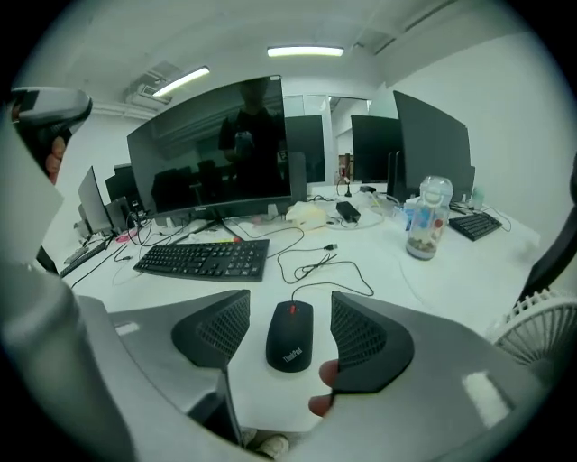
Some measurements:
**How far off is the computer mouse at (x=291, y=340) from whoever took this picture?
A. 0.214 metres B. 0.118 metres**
B

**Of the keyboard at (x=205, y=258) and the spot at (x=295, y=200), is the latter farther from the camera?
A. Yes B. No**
A

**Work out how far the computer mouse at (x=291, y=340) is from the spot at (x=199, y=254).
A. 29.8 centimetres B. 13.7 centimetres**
A

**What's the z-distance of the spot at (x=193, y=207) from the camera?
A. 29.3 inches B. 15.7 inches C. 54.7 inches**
B

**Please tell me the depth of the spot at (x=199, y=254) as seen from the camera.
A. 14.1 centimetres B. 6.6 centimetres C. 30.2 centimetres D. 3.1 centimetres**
C

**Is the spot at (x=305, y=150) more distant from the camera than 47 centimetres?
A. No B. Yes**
B

